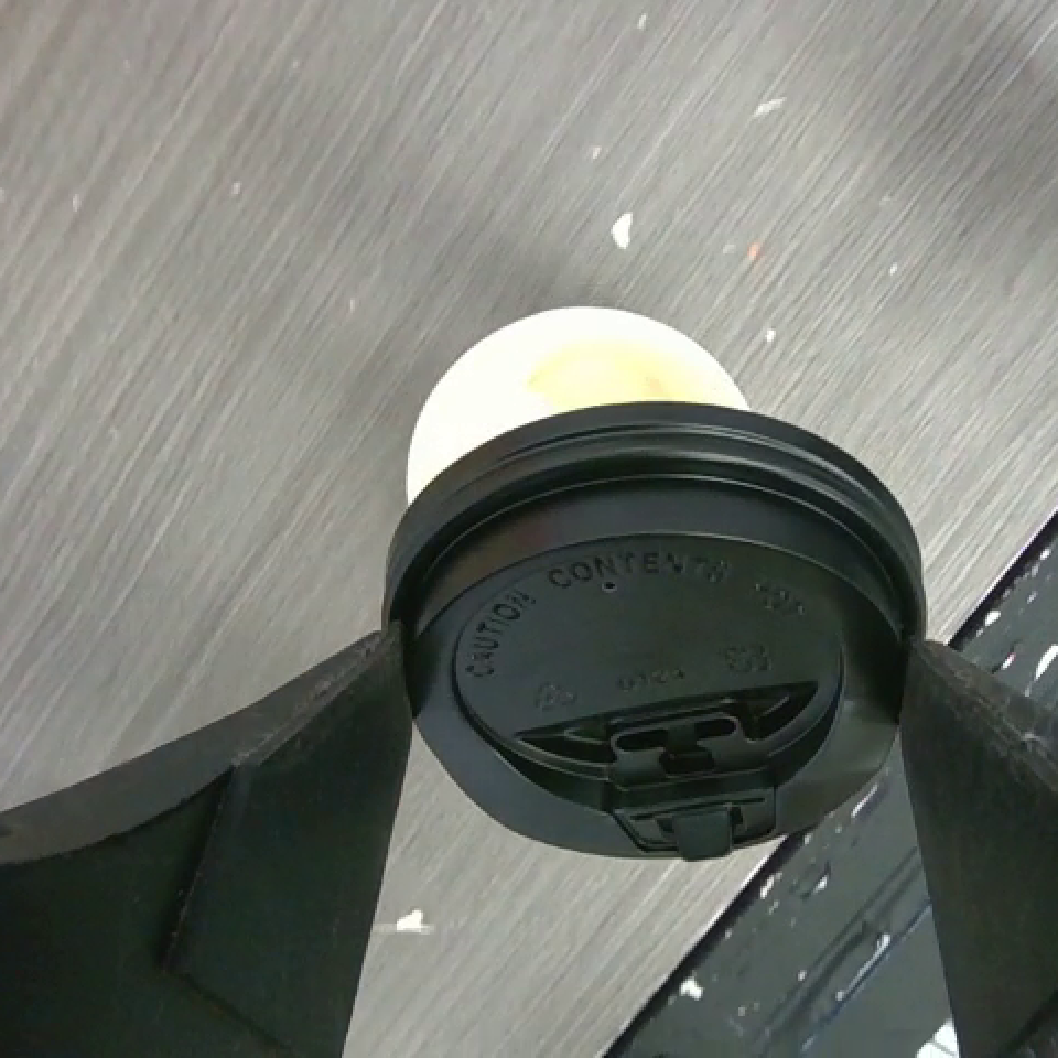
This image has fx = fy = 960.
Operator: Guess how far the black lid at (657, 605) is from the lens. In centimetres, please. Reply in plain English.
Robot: Estimated at 13 centimetres.
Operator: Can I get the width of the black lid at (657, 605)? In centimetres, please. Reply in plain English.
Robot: Something like 8 centimetres.
